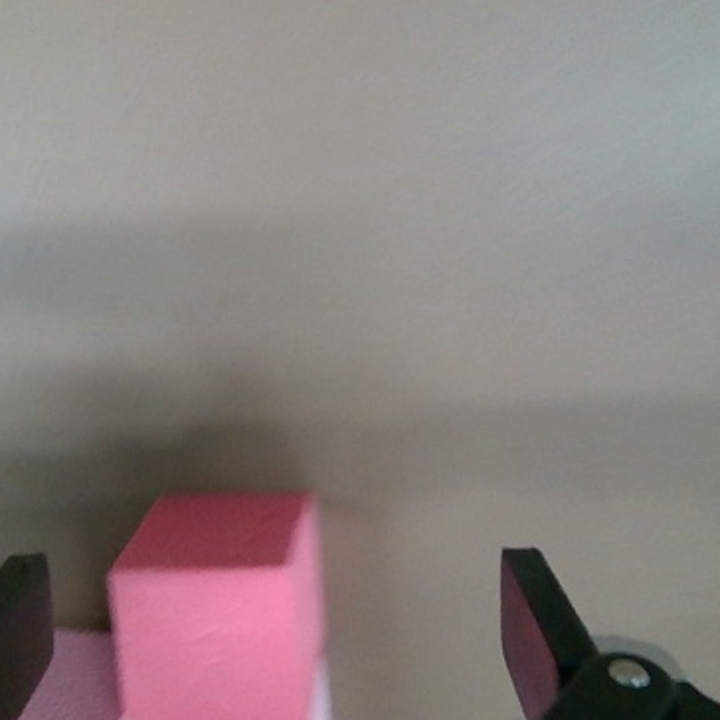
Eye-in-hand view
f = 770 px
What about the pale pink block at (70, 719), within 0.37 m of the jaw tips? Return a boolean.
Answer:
True
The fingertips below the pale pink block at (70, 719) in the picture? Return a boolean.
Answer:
False
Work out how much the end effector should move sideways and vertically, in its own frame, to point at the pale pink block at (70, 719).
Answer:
Left: 0.076 m, down: 0.098 m
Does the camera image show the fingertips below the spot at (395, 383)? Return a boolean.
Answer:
True
